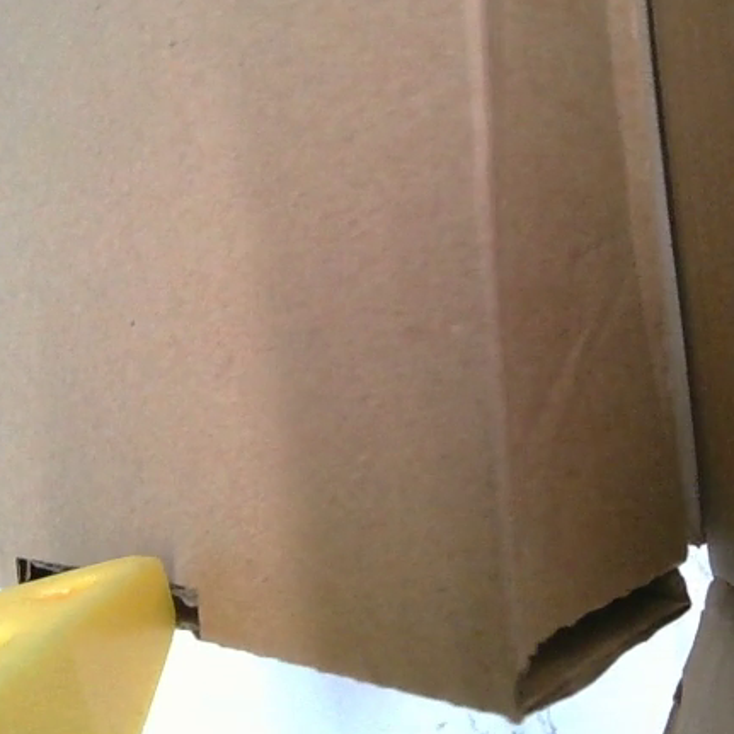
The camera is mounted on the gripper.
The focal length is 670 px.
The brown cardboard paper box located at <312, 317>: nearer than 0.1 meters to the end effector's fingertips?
yes

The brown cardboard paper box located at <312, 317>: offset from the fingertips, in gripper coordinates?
left by 0.018 meters; up by 0.039 meters; forward by 0.008 meters

